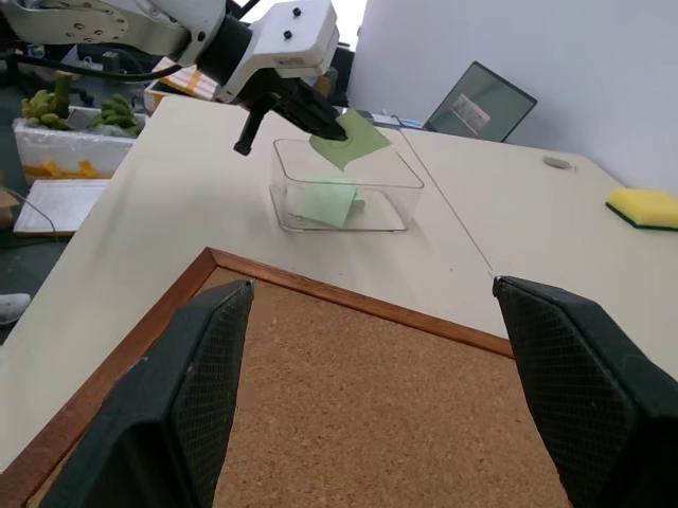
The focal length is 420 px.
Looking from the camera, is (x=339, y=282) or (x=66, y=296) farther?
(x=339, y=282)

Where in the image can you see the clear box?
(348, 196)

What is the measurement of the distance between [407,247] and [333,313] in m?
0.148

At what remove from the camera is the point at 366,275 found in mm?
374

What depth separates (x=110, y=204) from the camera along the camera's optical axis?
1.278 feet

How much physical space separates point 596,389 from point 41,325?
0.307 metres

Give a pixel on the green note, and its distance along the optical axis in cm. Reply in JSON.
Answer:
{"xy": [350, 140], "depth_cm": 38.8}

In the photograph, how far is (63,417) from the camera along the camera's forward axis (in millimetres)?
212

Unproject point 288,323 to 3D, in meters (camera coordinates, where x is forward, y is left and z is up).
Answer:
(0.296, 0.031, -0.048)

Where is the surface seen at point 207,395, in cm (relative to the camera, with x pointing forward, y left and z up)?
(6.8, 2.1, -2.3)

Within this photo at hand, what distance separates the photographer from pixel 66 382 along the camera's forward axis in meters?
0.239

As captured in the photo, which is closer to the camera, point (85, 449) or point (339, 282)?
point (85, 449)

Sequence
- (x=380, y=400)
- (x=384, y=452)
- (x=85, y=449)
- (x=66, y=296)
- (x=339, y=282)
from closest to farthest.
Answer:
(x=85, y=449)
(x=384, y=452)
(x=380, y=400)
(x=66, y=296)
(x=339, y=282)

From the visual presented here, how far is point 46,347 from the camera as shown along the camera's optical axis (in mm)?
255

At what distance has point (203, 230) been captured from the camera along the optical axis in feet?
1.259

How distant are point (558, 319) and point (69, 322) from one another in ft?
0.967

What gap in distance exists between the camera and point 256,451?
0.217 meters

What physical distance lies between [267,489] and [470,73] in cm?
121.2

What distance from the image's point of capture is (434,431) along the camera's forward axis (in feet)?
0.816
